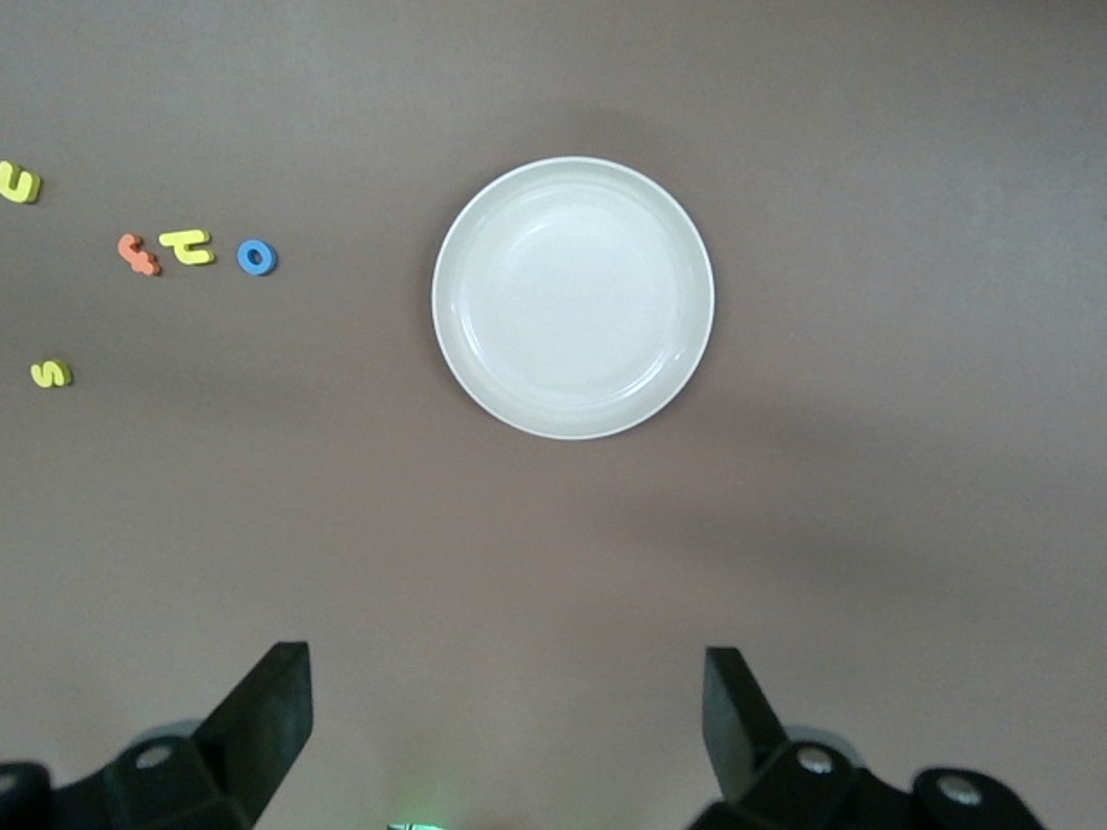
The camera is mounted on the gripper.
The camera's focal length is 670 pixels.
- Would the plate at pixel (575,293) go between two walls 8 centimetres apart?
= no
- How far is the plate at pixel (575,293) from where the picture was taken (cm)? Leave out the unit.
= 48.8
